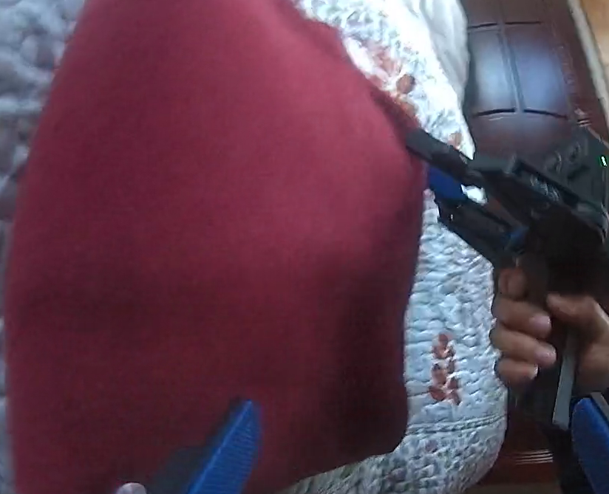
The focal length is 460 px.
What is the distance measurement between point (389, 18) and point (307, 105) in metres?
0.426

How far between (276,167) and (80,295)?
98 mm

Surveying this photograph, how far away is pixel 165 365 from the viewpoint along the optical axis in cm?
15.1

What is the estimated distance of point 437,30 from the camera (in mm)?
1059

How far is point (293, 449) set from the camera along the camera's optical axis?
0.660 feet

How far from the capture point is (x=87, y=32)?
0.145 meters

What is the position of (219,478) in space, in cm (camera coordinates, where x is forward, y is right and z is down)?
(9.6, -2.3, 5.3)

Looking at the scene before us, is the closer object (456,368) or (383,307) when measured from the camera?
(383,307)

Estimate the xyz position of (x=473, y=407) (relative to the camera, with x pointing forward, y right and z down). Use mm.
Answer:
(581, 232, 229)

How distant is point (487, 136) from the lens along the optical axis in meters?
1.197

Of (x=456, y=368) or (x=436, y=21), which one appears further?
(x=436, y=21)

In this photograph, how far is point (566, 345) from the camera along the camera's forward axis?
0.264 m

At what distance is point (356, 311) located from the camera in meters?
0.237

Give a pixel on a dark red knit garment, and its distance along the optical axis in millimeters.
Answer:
[209, 231], 166 millimeters

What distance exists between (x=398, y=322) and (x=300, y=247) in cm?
10.3

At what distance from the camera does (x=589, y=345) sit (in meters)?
0.268

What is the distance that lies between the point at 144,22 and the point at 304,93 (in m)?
0.089

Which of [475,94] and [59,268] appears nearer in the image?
[59,268]
